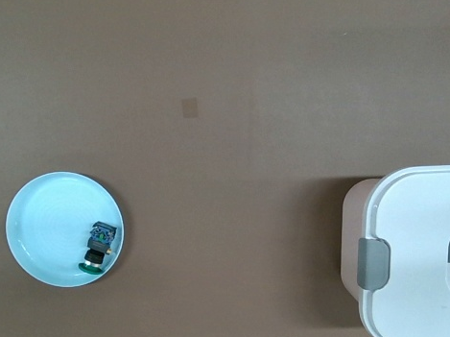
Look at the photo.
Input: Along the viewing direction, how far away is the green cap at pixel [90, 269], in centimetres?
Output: 58
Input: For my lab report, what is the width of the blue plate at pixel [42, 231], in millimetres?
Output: 184
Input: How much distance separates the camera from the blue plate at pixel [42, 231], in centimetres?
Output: 60
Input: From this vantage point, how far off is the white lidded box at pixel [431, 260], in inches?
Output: 18
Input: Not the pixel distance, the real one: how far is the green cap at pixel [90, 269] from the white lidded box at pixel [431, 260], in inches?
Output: 19
